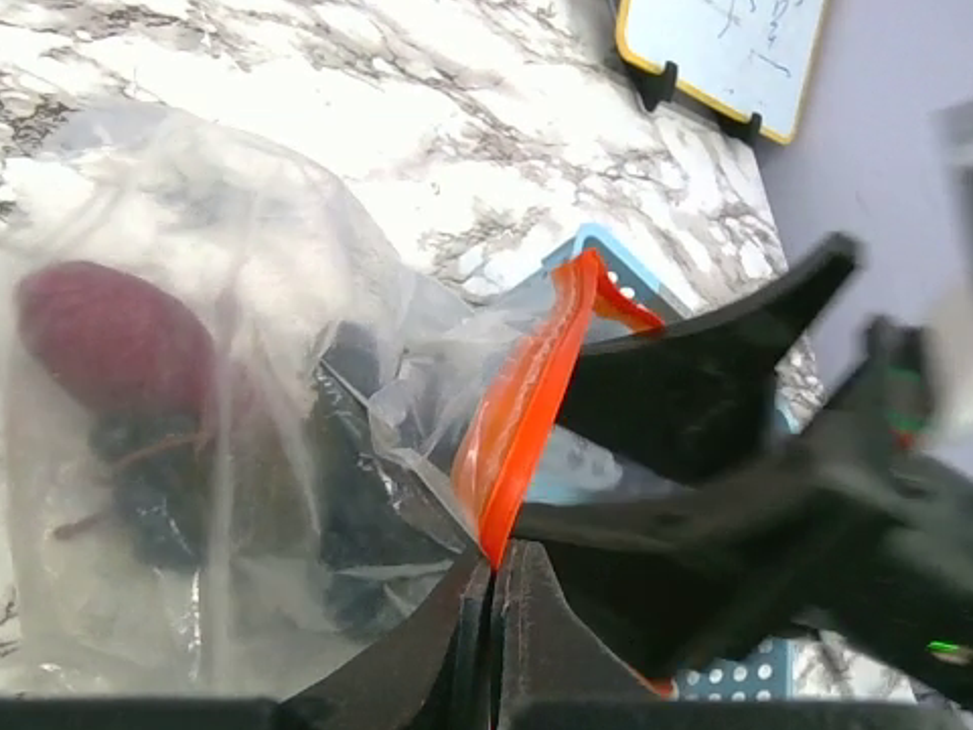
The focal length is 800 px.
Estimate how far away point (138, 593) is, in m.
0.273
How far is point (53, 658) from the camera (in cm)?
26.4
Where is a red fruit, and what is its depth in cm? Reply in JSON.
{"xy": [114, 339], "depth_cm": 26.7}
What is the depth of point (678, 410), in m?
0.264
